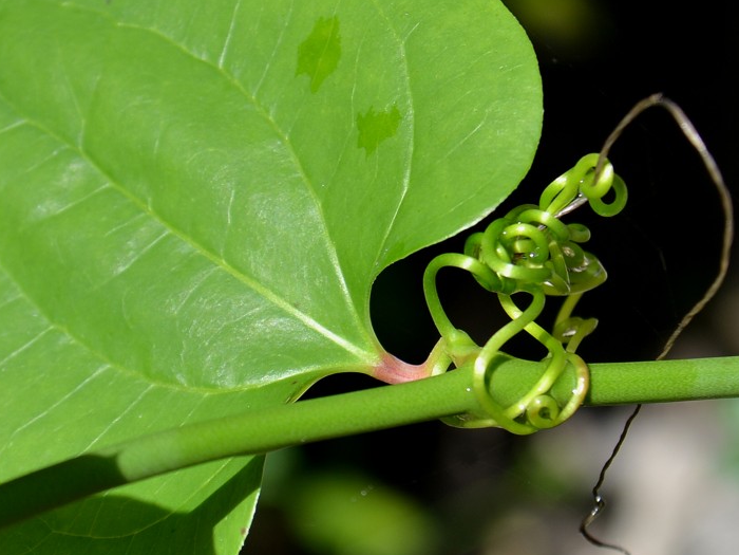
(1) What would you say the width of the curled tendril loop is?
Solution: 1.8 cm
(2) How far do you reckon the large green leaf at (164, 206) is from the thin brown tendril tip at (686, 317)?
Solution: That's roughly 5.5 cm.
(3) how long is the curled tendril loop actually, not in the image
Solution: Maybe 2.9 cm.
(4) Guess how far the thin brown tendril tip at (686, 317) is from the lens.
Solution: Roughly 17.6 cm.
